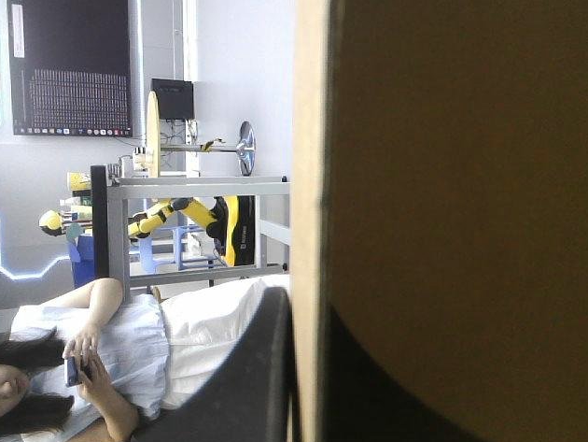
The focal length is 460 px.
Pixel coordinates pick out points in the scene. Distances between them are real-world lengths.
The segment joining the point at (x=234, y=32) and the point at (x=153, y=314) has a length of 2.84 metres.
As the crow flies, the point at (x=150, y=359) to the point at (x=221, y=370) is 1.49 metres.
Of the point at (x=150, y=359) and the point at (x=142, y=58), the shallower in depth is the point at (x=150, y=359).
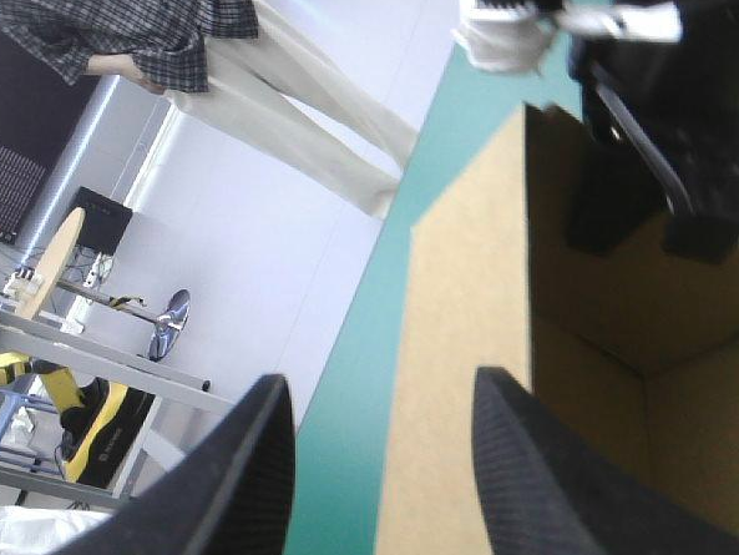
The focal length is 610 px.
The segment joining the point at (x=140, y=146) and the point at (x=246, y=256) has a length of 3.17 metres.
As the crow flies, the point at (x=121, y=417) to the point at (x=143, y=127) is 3.28 metres.
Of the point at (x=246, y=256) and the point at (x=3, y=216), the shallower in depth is the point at (x=246, y=256).
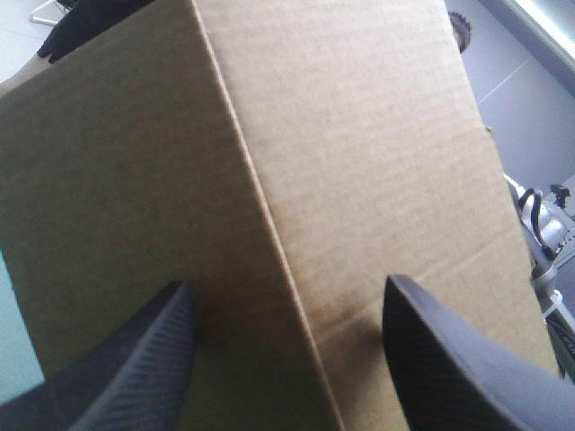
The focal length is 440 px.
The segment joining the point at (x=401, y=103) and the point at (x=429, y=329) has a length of 0.08 metres.
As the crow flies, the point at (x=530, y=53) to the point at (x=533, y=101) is 0.28 metres.
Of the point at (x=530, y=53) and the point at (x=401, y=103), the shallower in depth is the point at (x=401, y=103).
